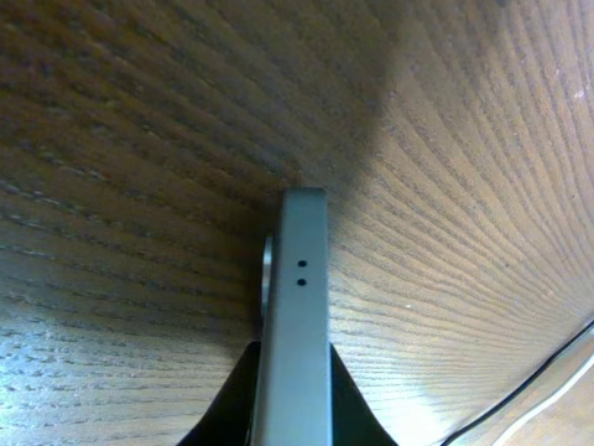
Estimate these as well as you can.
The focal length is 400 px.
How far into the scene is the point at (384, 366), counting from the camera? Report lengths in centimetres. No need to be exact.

16

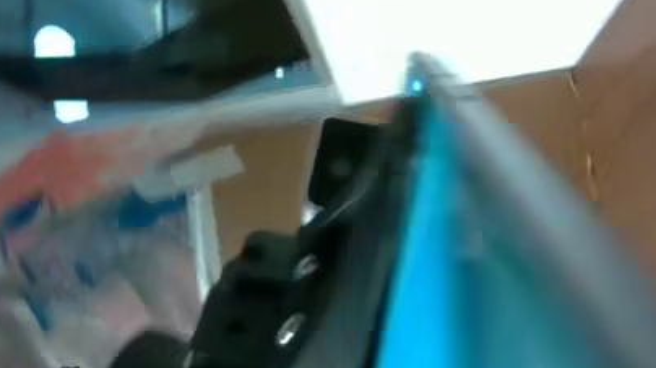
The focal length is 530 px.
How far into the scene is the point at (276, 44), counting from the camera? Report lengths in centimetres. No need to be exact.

78

